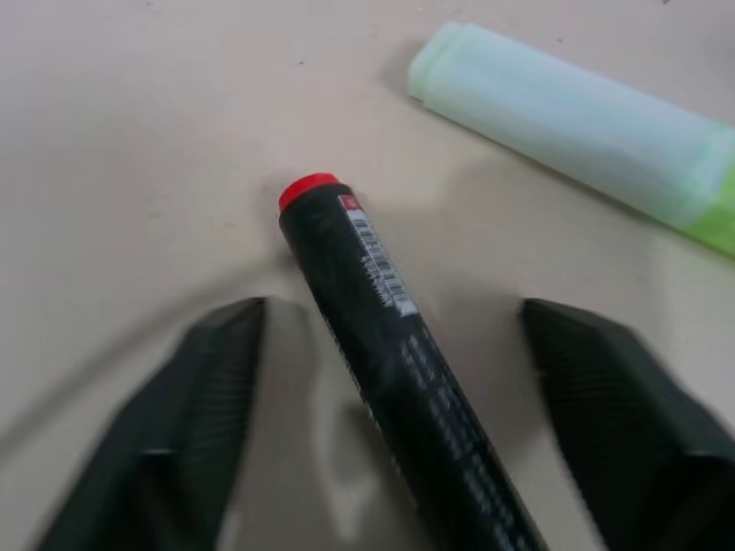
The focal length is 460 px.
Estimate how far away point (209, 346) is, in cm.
7.5
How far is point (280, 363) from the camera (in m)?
0.100
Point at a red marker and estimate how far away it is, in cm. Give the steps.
Location: (391, 380)
Endpoints: (365, 401), (443, 358)
Apparent size = sqrt((443 - 365)^2 + (401 - 358)^2) = 89 px
Real size ≈ 1.7 cm
Depth = focal length * real size / apparent size = 460 * 1.7 / 89 = 8.8 cm
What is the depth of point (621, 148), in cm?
10.4
